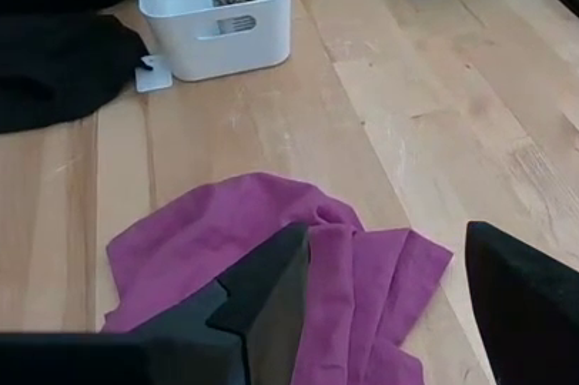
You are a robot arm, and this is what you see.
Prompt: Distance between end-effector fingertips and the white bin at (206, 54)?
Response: 38.7 cm

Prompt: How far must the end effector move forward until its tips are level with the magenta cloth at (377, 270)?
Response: 16.4 cm

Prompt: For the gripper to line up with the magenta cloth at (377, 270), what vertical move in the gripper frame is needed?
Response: 12.0 cm down

